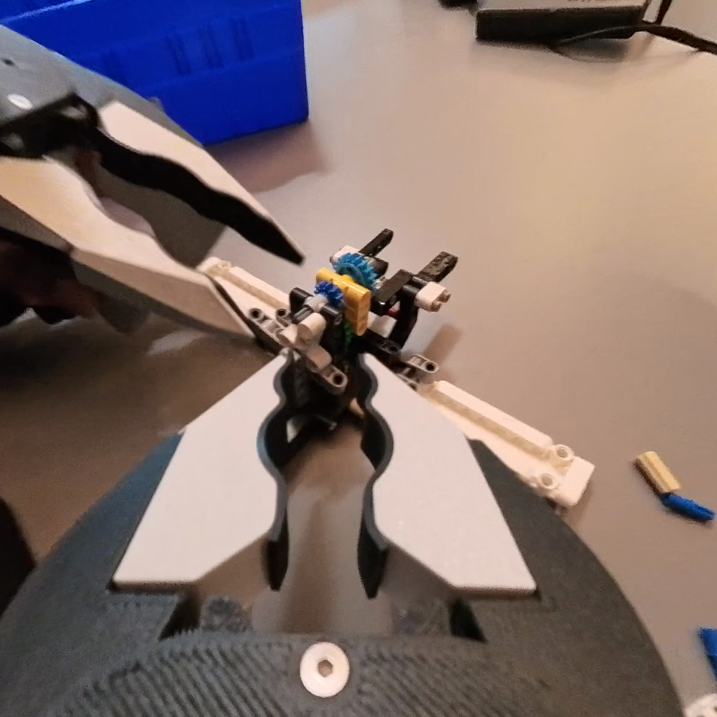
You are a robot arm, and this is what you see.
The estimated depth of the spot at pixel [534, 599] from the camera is 6.1 cm.
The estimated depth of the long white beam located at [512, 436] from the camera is 17.9 cm.
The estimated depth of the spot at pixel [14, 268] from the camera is 16.4 cm.
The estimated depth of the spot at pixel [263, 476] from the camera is 7.9 cm.
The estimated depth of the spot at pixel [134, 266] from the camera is 13.7 cm.
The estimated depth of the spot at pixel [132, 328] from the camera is 17.3 cm.
